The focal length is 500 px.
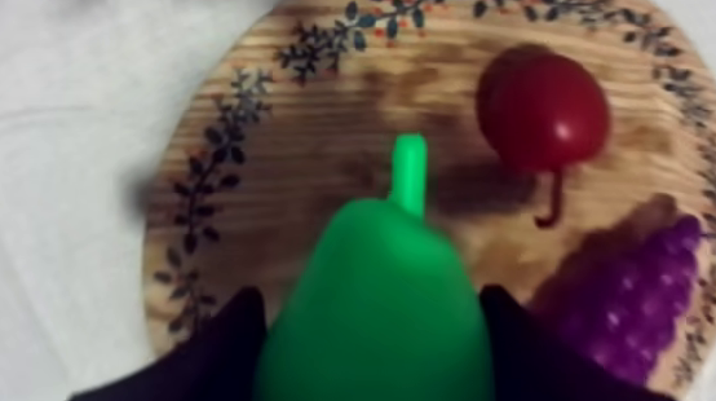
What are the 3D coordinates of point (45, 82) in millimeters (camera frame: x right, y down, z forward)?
(-130, -48, 175)

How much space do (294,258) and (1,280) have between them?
14.4 centimetres

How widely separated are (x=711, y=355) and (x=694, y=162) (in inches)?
5.47

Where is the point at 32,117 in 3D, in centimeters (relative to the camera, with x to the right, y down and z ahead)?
(-13.8, -3.4, 17.8)

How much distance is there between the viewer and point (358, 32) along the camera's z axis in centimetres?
18.2

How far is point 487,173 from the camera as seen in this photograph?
20.6cm

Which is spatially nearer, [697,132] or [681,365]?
[697,132]

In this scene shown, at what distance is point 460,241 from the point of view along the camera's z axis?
8.32 inches

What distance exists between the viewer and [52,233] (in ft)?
0.625

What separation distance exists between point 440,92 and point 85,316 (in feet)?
0.602

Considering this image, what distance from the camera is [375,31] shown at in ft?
0.598

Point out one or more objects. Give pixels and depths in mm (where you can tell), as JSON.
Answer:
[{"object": "pear", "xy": [380, 333]}, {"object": "small red fruit", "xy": [543, 106], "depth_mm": 160}]

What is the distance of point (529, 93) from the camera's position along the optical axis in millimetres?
163

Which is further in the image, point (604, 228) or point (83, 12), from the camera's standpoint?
point (604, 228)

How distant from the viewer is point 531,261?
217 mm

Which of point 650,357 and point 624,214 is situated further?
point 624,214

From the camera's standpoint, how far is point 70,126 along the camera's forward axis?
0.594ft

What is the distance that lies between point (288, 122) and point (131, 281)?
0.097 meters
